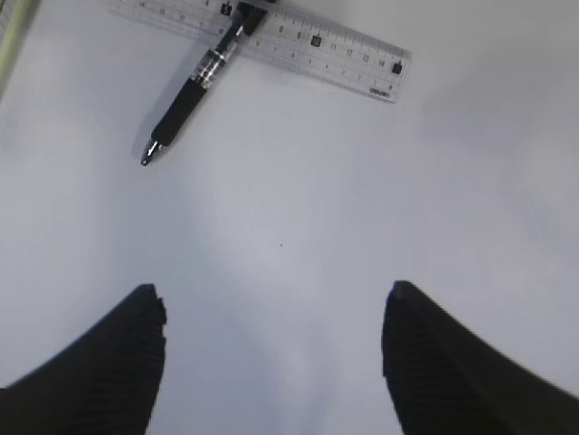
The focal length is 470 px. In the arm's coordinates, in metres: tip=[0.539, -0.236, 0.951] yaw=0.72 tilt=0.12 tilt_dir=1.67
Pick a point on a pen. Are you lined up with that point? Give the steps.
Pen: pixel (247, 17)
Where the gripper would land: (247, 152)
Gap right in the image ≈ 0.001 m
Gap up in the image ≈ 0.072 m
Image right, in the arm's axes = (cos(yaw), sin(yaw)) = (cos(0.72), sin(0.72)) = (0.752, 0.659)
Image up, in the arm's axes = (-sin(yaw), cos(yaw)) = (-0.659, 0.752)
Move = gap right * image right + gap up * image up = 0.001 * (0.752, 0.659) + 0.072 * (-0.659, 0.752) = (-0.047, 0.055) m
New position = tip + move = (0.539, -0.236) + (-0.047, 0.055) = (0.492, -0.181) m
Length of the move = sqrt((-0.047)^2 + 0.055^2) = 0.072 m
Lined up (within 0.02 m)? 0.072 >= 0.02, so no
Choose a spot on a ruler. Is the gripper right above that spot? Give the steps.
Ruler: pixel (298, 41)
Where the gripper would land: (247, 152)
Gap right in the image ≈ 0.029 m
Gap up in the image ≈ 0.060 m
Image right, in the arm's axes = (cos(yaw), sin(yaw)) = (cos(0.72), sin(0.72)) = (0.752, 0.659)
Image up, in the arm's axes = (-sin(yaw), cos(yaw)) = (-0.659, 0.752)
Move = gap right * image right + gap up * image up = 0.029 * (0.752, 0.659) + 0.060 * (-0.659, 0.752) = (-0.018, 0.064) m
New position = tip + move = (0.539, -0.236) + (-0.018, 0.064) = (0.521, -0.172) m
Length of the move = sqrt((-0.018)^2 + 0.064^2) = 0.066 m
Lined up (within 0.02 m)? 0.066 >= 0.02, so no
